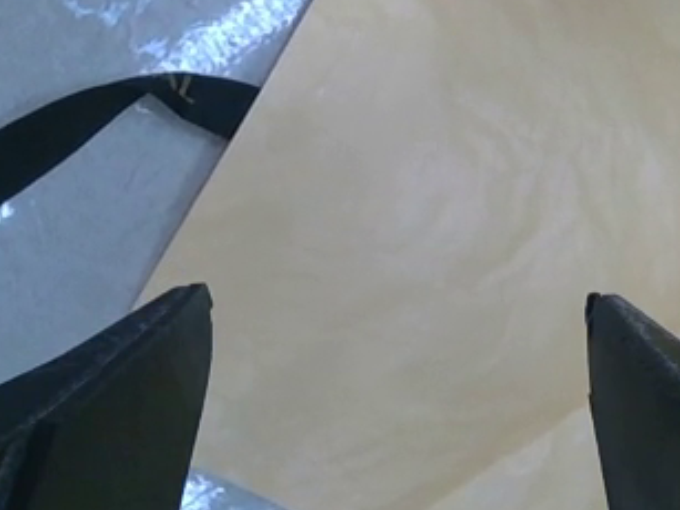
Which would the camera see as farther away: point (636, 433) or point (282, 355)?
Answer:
point (282, 355)
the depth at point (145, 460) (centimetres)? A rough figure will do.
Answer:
12
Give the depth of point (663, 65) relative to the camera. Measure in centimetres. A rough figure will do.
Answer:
35
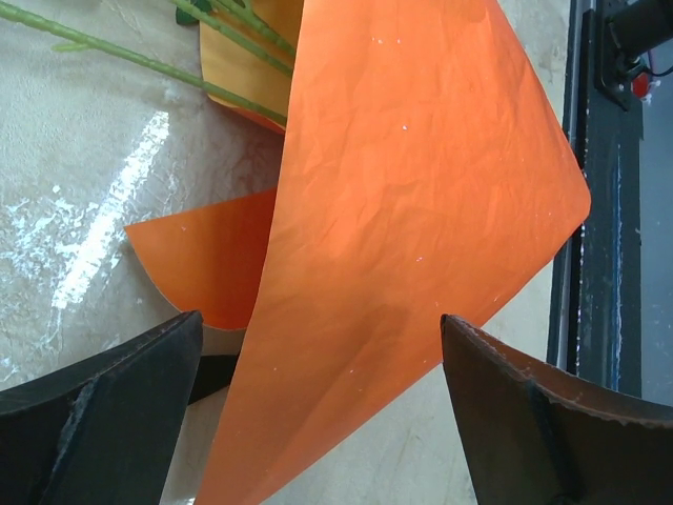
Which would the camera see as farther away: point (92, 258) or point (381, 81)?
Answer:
point (92, 258)
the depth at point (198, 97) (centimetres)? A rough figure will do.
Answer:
23
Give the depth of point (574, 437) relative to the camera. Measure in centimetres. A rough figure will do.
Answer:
7
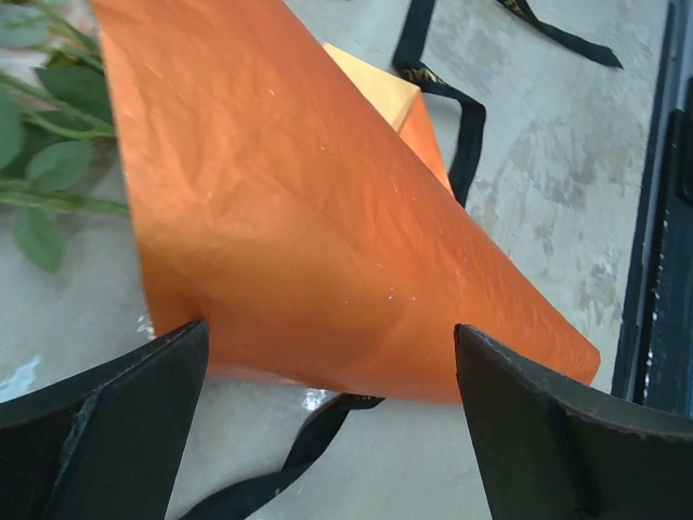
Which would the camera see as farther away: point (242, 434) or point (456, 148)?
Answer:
point (456, 148)
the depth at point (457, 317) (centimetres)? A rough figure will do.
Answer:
21
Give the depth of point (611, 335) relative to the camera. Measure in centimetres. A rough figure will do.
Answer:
40
